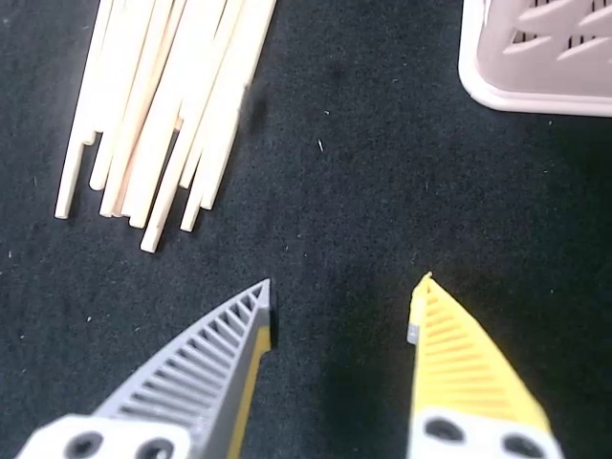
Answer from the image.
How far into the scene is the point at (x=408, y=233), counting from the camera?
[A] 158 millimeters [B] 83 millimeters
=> A
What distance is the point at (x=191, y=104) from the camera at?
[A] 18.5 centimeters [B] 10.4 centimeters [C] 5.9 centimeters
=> A
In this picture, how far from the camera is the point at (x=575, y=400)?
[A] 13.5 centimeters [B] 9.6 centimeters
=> A
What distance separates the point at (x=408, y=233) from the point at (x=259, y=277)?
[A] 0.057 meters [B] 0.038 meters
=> A
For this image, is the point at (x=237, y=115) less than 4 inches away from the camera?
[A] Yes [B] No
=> B
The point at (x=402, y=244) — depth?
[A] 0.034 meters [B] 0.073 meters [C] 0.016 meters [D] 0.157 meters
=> D
